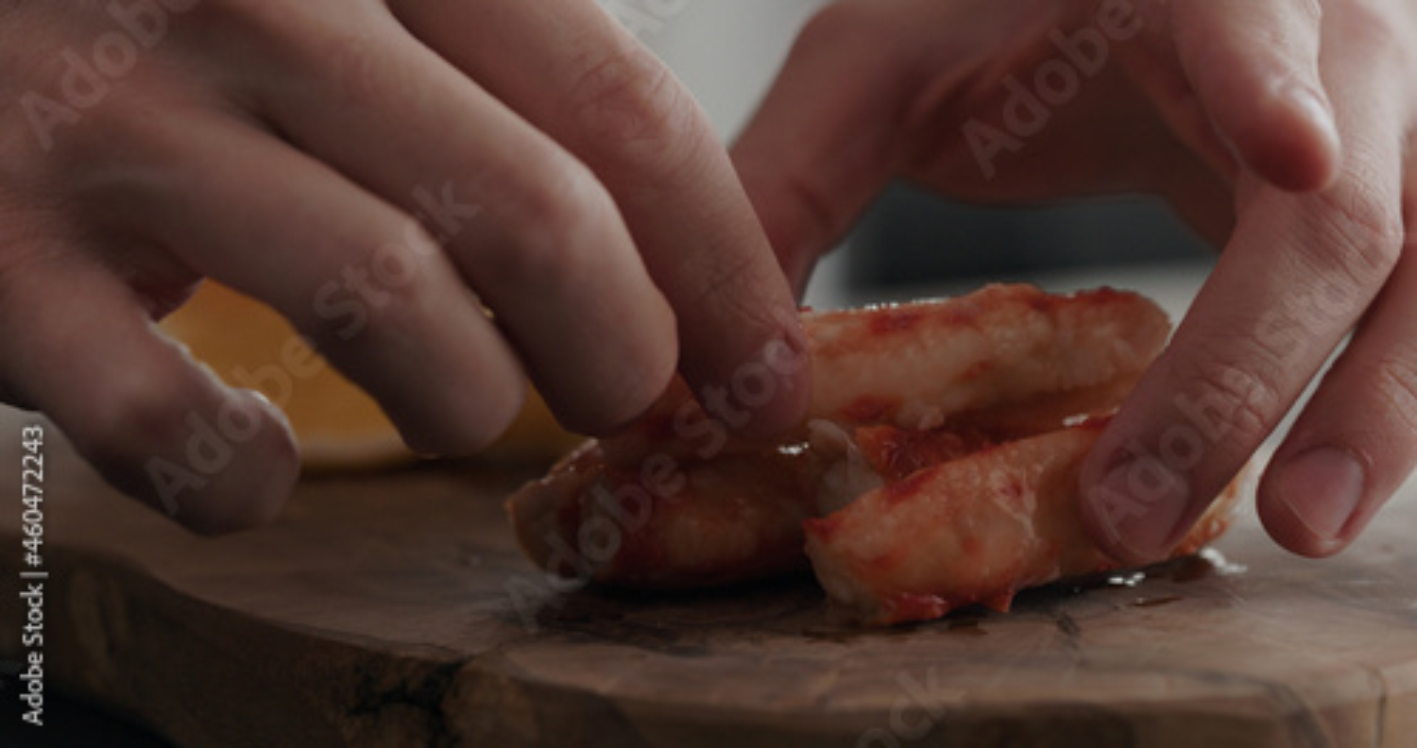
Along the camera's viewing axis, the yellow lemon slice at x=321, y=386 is 346 mm out.
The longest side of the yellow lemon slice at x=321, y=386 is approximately 63 mm.
